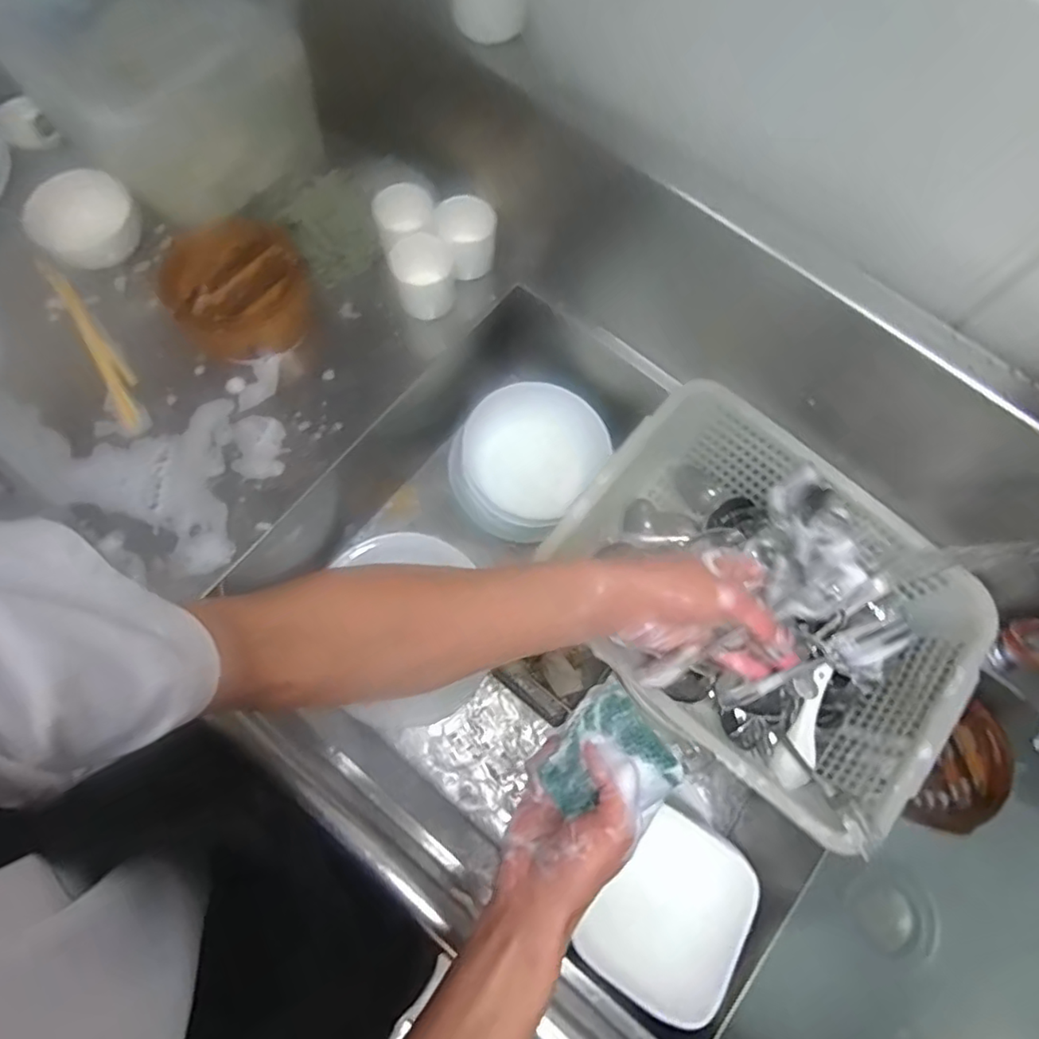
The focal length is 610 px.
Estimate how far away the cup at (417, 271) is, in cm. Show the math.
Edge pixels: (422, 231), (422, 321)
Actual size ~ 9.9 cm
Size in the image = 321 - 231 = 90 px
Depth = focal length * actual size / size in the image = 610 * 9.9 / 90 = 67.1 cm
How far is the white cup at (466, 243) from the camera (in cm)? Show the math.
Edge pixels: (465, 194), (465, 281)
Actual size ~ 10.0 cm
Size in the image = 281 - 194 = 87 px
Depth = focal length * actual size / size in the image = 610 * 10.0 / 87 = 70.1 cm
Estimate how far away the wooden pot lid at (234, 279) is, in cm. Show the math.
Edge pixels: (158, 290), (311, 290)
Actual size ~ 17.1 cm
Size in the image = 311 - 158 = 153 px
Depth = focal length * actual size / size in the image = 610 * 17.1 / 153 = 68.2 cm
